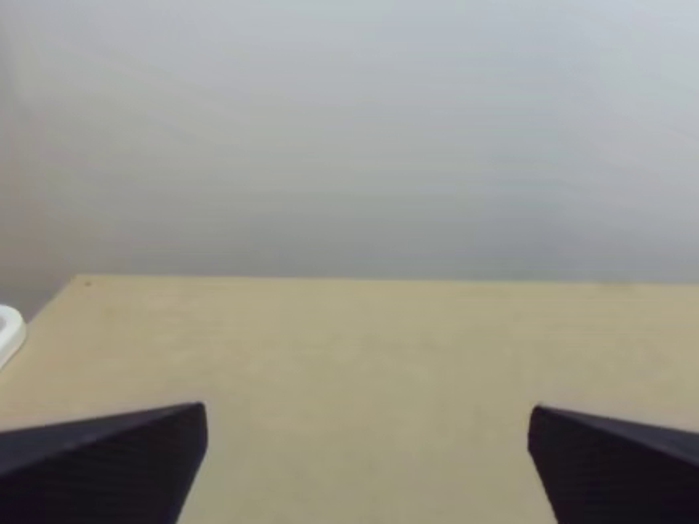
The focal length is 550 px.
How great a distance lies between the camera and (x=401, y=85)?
0.633m

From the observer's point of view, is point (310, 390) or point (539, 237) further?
point (539, 237)

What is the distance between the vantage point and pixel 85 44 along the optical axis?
0.600 m

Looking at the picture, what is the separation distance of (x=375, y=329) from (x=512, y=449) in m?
0.152

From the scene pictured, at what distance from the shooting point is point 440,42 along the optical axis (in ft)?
2.021

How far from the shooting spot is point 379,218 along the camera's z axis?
0.686 metres

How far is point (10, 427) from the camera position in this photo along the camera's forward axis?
0.263 m

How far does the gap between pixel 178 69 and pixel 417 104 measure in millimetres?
291

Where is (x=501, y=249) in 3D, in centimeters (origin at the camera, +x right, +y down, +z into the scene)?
(19.8, -1.7, 70.4)

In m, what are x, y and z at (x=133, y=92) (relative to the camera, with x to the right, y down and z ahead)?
(-0.266, -0.210, 0.624)

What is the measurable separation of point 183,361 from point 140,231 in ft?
1.275

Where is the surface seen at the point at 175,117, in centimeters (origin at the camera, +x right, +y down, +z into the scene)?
(-21.2, -17.6, 63.6)

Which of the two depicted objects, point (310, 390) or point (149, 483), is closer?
point (149, 483)

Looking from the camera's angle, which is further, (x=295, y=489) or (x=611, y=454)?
(x=295, y=489)

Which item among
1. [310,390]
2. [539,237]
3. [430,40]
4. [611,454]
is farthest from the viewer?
[539,237]

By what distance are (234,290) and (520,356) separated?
9.22 inches

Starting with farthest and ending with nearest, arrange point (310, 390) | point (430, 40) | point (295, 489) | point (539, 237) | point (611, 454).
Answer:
point (539, 237) → point (430, 40) → point (310, 390) → point (295, 489) → point (611, 454)

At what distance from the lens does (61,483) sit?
0.197 feet

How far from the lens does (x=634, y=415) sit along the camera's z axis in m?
0.292

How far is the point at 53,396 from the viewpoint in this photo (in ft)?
0.973

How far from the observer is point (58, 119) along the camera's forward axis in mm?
629

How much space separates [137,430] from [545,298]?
430mm

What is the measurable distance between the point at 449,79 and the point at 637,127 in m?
0.266
